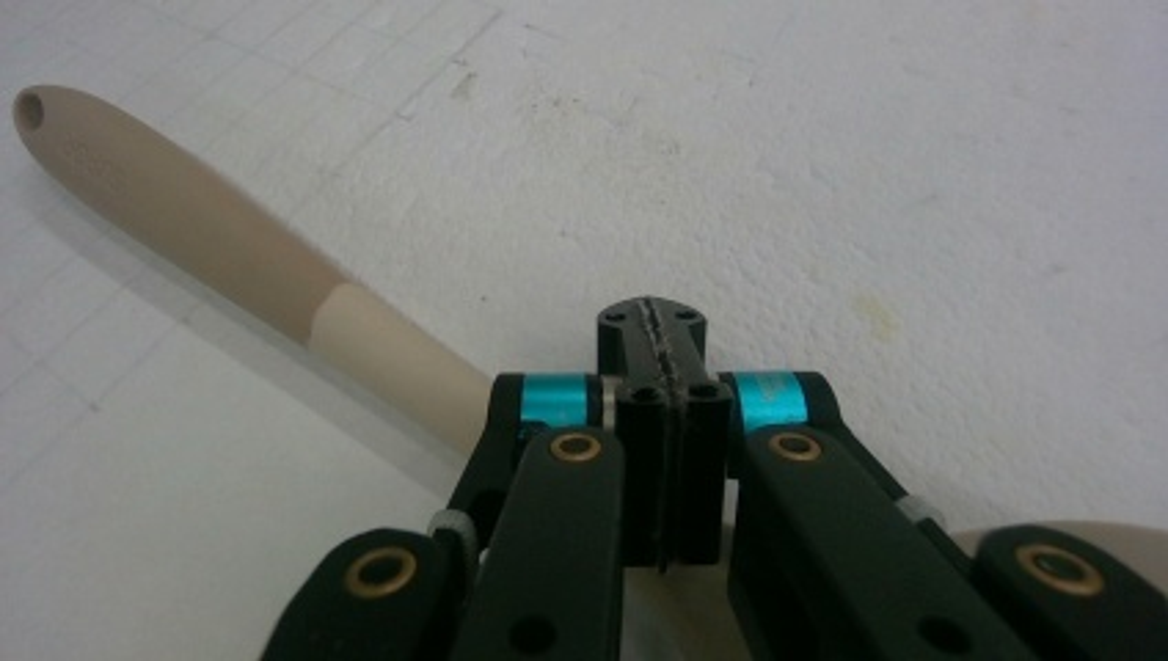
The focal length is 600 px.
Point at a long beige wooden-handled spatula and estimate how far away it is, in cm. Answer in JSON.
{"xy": [119, 166], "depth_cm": 12.9}
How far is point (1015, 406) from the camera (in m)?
0.104
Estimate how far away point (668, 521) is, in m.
0.078
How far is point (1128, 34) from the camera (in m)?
0.145
